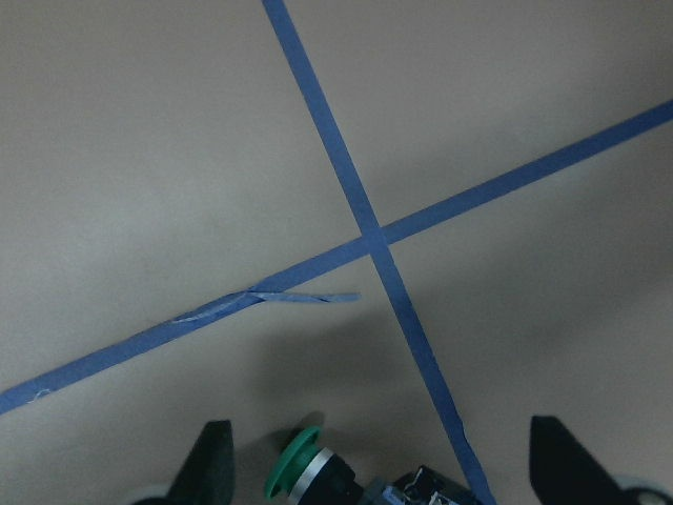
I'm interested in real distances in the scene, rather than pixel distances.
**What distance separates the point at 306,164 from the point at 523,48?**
Approximately 12.8cm

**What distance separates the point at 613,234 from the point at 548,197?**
Approximately 4.2cm

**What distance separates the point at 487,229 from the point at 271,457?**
Approximately 16.0cm

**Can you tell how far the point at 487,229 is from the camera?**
Approximately 25.4cm

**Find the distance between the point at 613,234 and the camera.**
Approximately 26.0cm

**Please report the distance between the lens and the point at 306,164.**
Approximately 24.3cm

